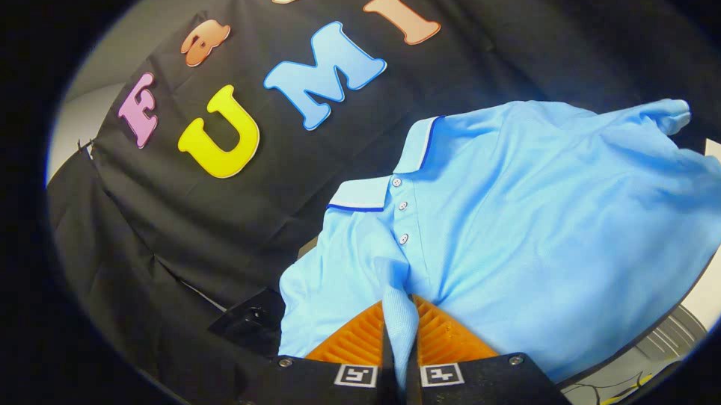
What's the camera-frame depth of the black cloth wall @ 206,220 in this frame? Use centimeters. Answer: 80.4 cm.
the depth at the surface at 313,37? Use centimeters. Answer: I'd estimate 64.5 cm.
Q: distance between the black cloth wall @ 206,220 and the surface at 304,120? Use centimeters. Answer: Straight line: 55.9 cm.
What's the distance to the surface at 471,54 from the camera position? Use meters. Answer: 0.665 m from the camera.
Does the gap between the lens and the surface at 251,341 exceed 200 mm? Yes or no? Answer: Yes.
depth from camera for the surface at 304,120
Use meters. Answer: The camera is 0.775 m from the surface at 304,120.
